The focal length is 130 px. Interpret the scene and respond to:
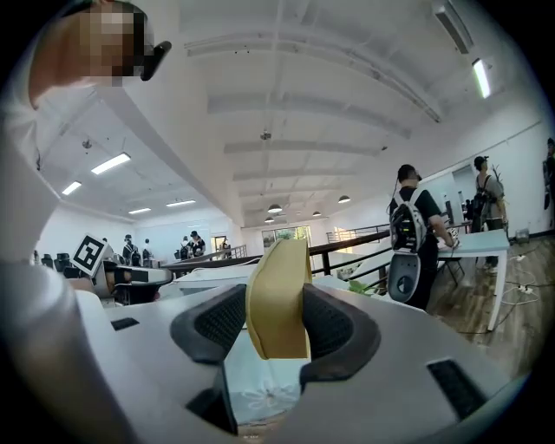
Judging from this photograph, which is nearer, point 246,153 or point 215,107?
point 215,107

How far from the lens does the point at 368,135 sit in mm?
3099

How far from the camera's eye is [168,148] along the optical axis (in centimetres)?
102.5

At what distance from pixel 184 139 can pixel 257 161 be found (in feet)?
9.967

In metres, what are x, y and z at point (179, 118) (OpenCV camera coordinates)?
(-1.132, -1.169, 1.084)

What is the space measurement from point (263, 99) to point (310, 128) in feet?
4.984

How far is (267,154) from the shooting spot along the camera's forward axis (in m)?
3.783

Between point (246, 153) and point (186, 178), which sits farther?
point (246, 153)

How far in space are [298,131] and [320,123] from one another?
1.919 ft

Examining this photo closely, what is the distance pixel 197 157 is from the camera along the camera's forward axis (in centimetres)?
171.2

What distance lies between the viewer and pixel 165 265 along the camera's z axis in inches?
39.44

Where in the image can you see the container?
(279,298)

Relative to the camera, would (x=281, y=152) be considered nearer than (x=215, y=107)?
No

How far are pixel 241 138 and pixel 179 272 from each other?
3.259m

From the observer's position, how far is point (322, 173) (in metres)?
5.090

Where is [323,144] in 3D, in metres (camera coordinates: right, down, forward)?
(1.438, -2.301, 3.608)

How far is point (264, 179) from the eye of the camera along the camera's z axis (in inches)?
203.81

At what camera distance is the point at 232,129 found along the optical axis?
2.663 m
